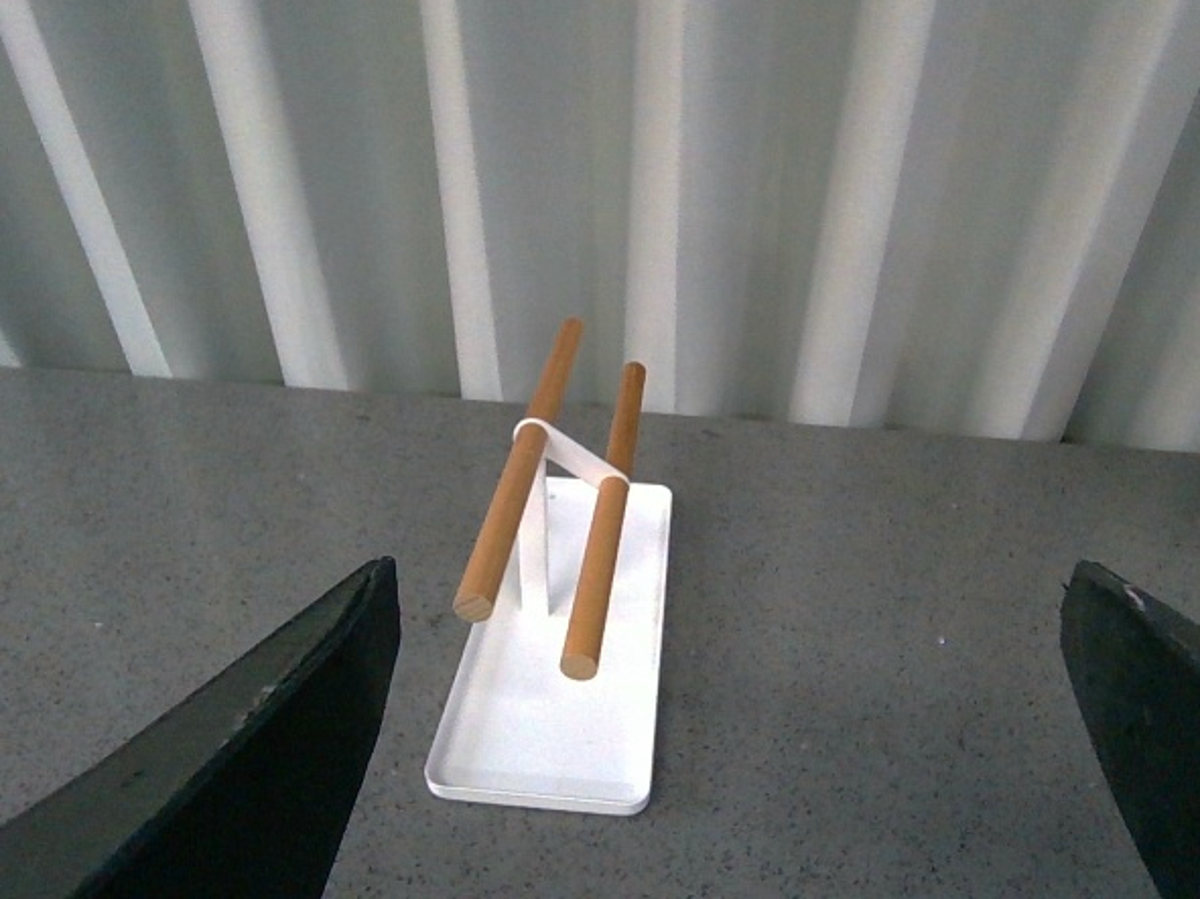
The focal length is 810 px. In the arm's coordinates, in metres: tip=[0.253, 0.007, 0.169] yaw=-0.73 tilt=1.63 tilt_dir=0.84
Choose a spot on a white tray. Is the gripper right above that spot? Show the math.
White tray: at (530, 737)
Where the gripper would land: below the picture
Offset right in the picture ≈ -0.061 m
Offset up in the picture ≈ 0.210 m
Picture right, in the arm's axes = (cos(yaw), sin(yaw)) = (cos(-0.73), sin(-0.73)) = (0.745, -0.667)
Picture up, in the arm's axes = (-sin(yaw), cos(yaw)) = (0.667, 0.745)
Move = offset right * picture right + offset up * picture up = -0.061 * (0.745, -0.667) + 0.210 * (0.667, 0.745) = (0.095, 0.197) m
Target = tip + move = (0.253, 0.007) + (0.095, 0.197) = (0.348, 0.204) m
Length of the move = sqrt(0.095^2 + 0.197^2) = 0.219 m
Lined up (within 0.02 m)? 0.219 >= 0.02, so no
